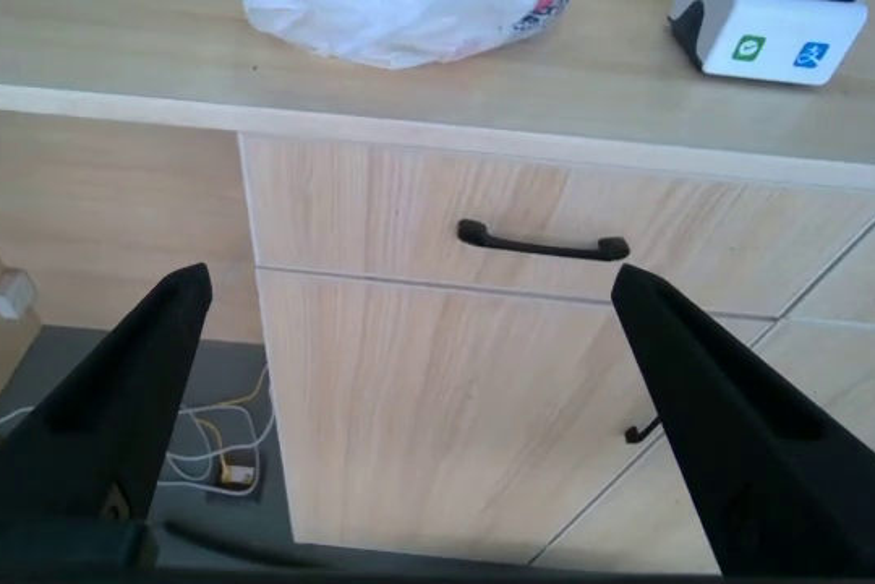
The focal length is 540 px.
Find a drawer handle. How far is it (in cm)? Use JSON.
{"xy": [472, 232], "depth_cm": 38.7}
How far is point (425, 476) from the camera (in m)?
0.712
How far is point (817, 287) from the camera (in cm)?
38.3
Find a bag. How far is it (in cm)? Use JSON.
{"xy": [383, 33], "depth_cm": 34.1}
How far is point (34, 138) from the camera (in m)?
0.930
